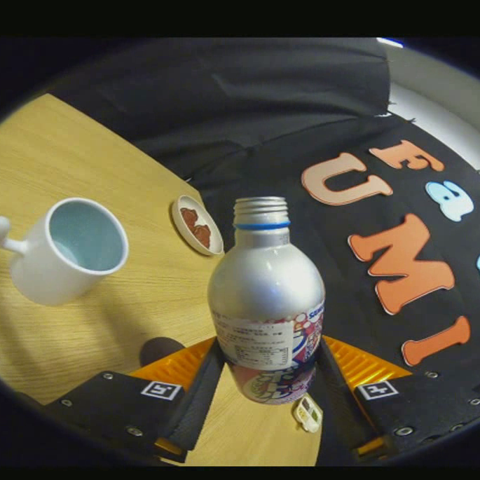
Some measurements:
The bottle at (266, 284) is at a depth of 10.2cm.
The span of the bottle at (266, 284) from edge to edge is 5.9cm.
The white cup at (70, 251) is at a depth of 18.4cm.
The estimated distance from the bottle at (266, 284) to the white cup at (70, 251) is 23.1cm.
